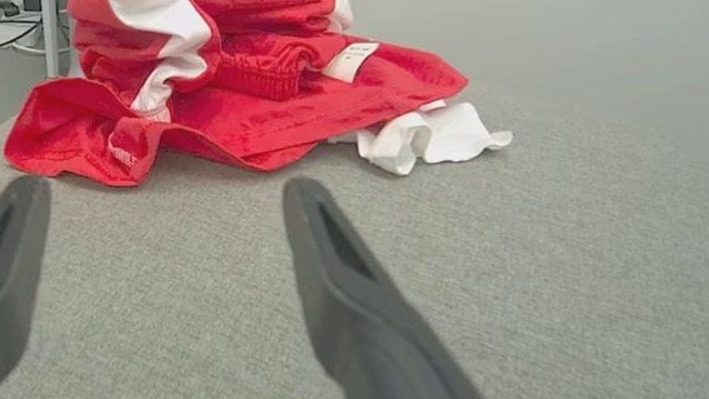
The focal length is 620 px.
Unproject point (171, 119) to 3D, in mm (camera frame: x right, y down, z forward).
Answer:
(-105, -47, 343)

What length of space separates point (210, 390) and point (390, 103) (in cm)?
18.9

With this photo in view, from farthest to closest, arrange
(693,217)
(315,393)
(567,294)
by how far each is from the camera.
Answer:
(693,217), (567,294), (315,393)

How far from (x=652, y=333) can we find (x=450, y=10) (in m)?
0.567

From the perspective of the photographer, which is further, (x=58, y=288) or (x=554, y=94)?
(x=554, y=94)

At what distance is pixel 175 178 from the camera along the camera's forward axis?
1.041ft

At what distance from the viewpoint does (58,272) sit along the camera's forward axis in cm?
25.2

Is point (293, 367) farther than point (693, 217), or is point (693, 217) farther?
point (693, 217)

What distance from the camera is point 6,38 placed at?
1421mm

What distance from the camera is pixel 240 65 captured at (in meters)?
0.355

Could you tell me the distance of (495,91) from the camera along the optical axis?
1.589 ft

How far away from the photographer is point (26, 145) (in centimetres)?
31.2

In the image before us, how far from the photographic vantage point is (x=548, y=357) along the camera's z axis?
0.879 ft

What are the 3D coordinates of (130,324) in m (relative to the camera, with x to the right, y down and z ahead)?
(-0.090, 0.052, 0.239)

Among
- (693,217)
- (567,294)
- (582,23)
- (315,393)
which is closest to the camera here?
(315,393)

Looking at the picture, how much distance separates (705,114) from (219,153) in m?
0.634

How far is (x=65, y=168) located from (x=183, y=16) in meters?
0.105

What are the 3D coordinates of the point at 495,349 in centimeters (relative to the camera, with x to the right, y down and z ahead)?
(5.3, 5.8, 26.5)

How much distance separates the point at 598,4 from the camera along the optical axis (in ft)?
2.409

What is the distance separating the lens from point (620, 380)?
0.869 ft

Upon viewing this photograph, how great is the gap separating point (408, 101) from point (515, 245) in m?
0.093

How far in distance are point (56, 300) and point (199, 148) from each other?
0.115 meters
